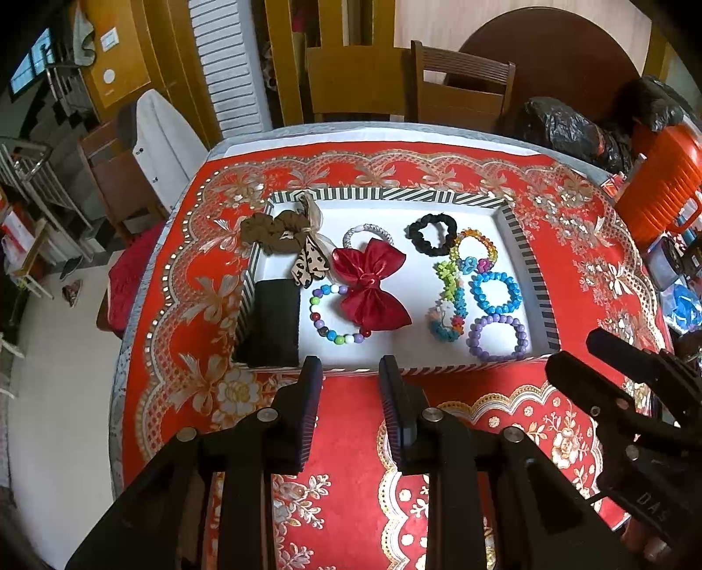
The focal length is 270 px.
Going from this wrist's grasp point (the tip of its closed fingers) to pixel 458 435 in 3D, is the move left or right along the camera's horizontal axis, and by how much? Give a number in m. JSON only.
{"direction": "right", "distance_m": 0.032}

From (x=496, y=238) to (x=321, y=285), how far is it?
24.9cm

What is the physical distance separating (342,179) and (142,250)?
859 mm

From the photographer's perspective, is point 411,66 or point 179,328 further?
point 411,66

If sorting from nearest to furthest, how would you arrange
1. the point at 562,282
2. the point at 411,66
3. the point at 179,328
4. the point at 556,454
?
the point at 556,454 < the point at 179,328 < the point at 562,282 < the point at 411,66

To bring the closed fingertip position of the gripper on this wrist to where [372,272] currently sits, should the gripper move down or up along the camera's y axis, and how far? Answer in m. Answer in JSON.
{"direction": "up", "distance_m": 0.057}

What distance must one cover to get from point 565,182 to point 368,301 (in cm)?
52.4

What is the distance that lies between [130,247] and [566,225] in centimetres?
133.7

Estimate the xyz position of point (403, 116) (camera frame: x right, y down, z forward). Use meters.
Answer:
(0.195, -0.664, 0.837)

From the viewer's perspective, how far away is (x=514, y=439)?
0.062 m

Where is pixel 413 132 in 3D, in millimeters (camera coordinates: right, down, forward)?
(131, -340, 483)

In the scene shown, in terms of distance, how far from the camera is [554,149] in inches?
22.98

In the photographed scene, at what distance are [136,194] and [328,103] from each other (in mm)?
778

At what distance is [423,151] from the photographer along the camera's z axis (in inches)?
17.45

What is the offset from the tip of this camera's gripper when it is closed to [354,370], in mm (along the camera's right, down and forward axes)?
(3, 31, 94)

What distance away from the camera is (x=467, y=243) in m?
0.327

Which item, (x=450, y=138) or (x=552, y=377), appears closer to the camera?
(x=552, y=377)

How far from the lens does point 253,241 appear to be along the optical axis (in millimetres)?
281

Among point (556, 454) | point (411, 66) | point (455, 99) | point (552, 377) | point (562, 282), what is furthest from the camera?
point (455, 99)

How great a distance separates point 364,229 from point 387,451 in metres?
0.255

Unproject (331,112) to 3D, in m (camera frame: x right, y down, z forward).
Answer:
(-0.074, -0.668, 0.824)

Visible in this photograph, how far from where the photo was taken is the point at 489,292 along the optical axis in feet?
0.955

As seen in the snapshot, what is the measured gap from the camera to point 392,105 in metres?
0.788

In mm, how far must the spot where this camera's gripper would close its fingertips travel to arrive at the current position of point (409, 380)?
139

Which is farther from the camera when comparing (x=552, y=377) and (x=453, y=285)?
(x=453, y=285)

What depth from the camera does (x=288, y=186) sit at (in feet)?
1.290

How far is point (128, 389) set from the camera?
0.234 metres
